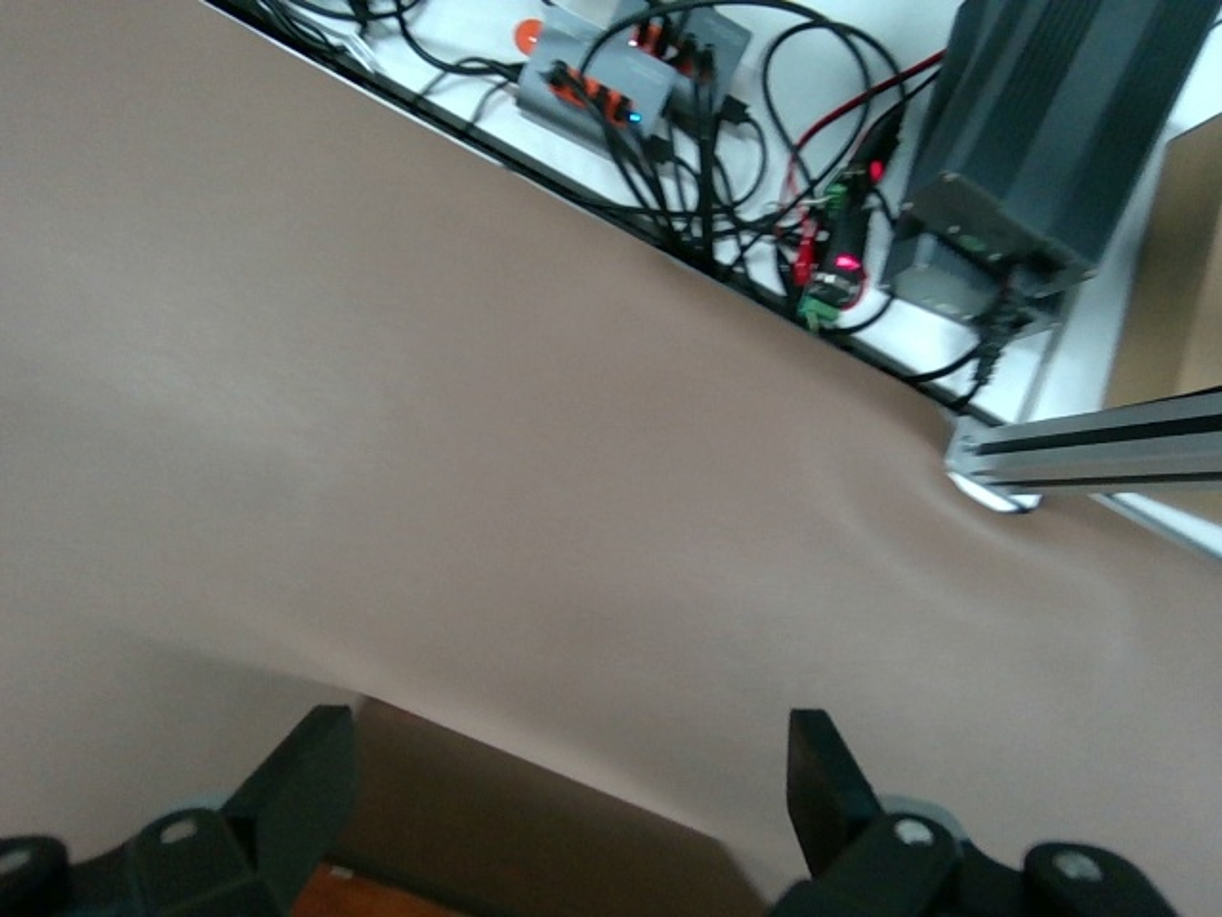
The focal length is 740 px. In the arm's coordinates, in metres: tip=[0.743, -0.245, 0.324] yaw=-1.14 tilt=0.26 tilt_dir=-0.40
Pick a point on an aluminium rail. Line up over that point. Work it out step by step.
Aluminium rail: at (1108, 449)
Going straight down, the gripper lands at: (506, 606)
Error right in the picture ≈ 0.318 m
Error up in the picture ≈ 0.088 m
Picture right, in the arm's axes = (cos(yaw), sin(yaw)) = (cos(-1.14), sin(-1.14)) = (0.418, -0.909)
Picture up, in the arm's axes = (-sin(yaw), cos(yaw)) = (0.909, 0.418)
Move = error right × picture right + error up × picture up = 0.318 × (0.418, -0.909) + 0.088 × (0.909, 0.418) = (0.213, -0.252) m
Target = tip + move = (0.743, -0.245) + (0.213, -0.252) = (0.956, -0.497) m
Length of the move = √(0.213² + (-0.252)²) = 0.330 m
Lined up before the move (within 0.02 m)? 0.330 ≥ 0.02, so no
